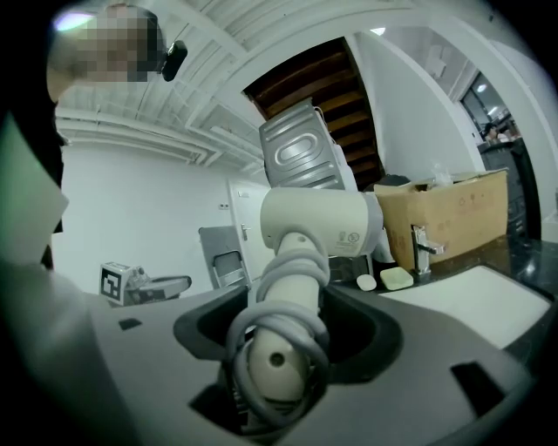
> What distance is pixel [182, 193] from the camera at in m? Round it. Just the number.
1.6
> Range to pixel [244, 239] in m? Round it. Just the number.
2.5
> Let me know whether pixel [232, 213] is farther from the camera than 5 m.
No
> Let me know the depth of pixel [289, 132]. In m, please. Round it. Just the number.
0.8
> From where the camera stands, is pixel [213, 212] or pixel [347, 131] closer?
pixel [347, 131]
